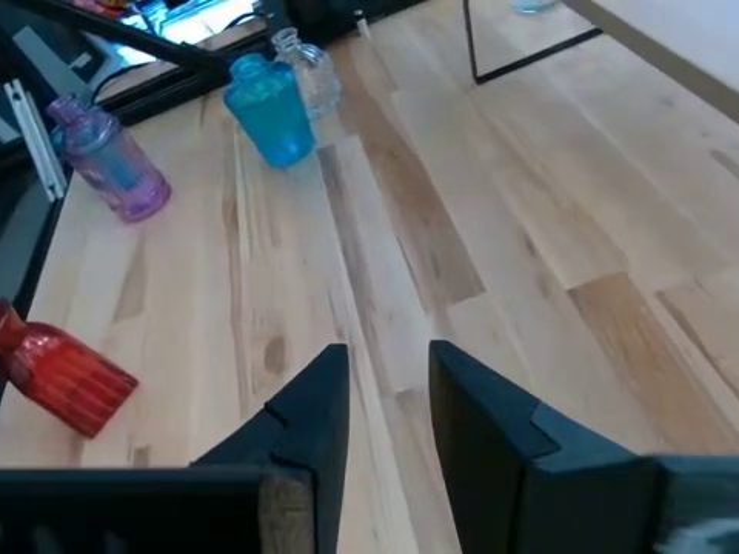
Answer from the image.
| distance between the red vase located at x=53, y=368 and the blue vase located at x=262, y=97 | 0.278 m. |
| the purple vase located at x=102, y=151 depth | 0.473 m. |
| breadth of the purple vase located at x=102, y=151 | 0.060 m. |
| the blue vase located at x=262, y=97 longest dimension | 0.107 m. |
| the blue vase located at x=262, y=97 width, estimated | 0.060 m. |
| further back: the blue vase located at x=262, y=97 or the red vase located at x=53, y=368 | The blue vase. |
